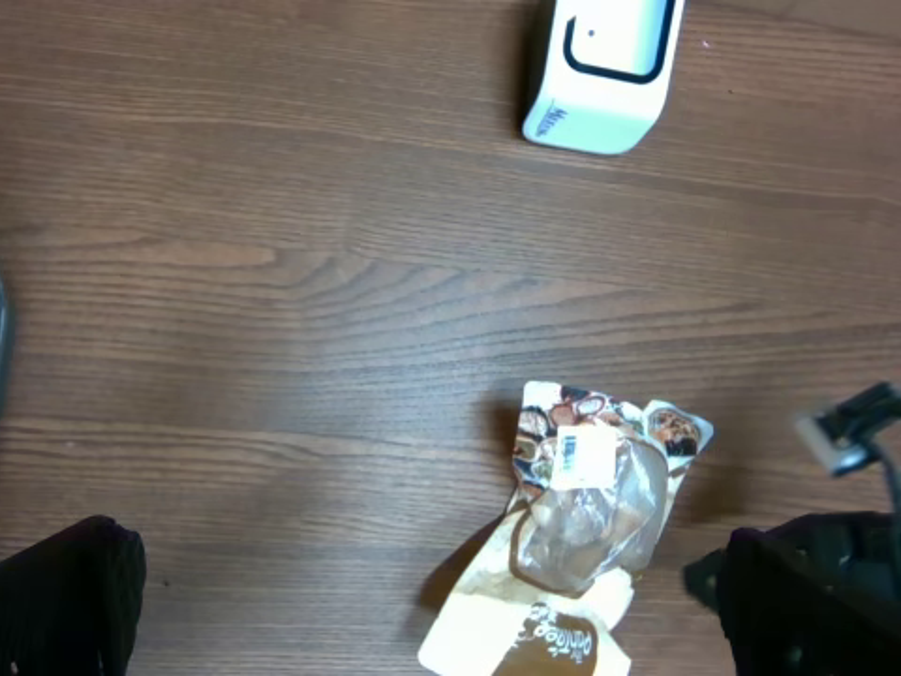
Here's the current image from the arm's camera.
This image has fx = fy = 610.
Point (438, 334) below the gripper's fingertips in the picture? No.
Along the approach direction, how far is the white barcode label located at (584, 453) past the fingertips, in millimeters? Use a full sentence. The white barcode label located at (584, 453) lies ahead of the gripper tips, along the gripper axis, by 245 millimeters.
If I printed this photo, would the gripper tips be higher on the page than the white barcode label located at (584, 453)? No.
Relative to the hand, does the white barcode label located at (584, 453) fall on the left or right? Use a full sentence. In the photo, the white barcode label located at (584, 453) is found to the right of the gripper.
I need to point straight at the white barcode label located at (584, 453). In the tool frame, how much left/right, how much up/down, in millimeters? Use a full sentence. Aligning the claw with the white barcode label located at (584, 453) in the gripper's own frame takes 102 millimeters right and 162 millimeters down.
